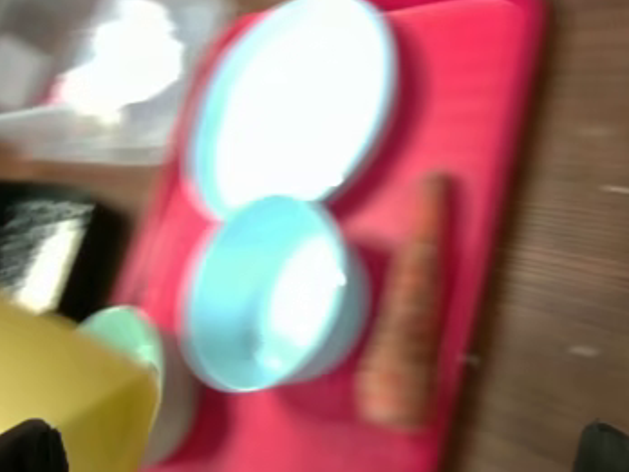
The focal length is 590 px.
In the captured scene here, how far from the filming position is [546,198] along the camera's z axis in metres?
0.30

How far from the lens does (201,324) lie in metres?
0.37

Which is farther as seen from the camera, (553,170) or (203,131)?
(203,131)

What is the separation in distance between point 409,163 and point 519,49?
8.9 cm

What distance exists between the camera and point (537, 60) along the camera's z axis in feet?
1.08

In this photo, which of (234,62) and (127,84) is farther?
(127,84)

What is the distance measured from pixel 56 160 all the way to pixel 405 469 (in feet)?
1.81

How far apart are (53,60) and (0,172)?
0.17 metres

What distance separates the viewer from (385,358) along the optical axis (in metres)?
0.29

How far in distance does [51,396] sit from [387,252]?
8.88 inches

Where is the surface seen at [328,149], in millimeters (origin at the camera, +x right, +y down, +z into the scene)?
(9, -60, 406)

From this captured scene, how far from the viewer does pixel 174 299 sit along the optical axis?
462 mm

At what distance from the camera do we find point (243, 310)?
0.39 metres

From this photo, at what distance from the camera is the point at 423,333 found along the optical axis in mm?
294

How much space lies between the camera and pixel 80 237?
50.7 cm

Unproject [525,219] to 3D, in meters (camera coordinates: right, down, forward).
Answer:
(0.110, -0.008, 0.306)

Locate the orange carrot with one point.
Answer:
[403,302]
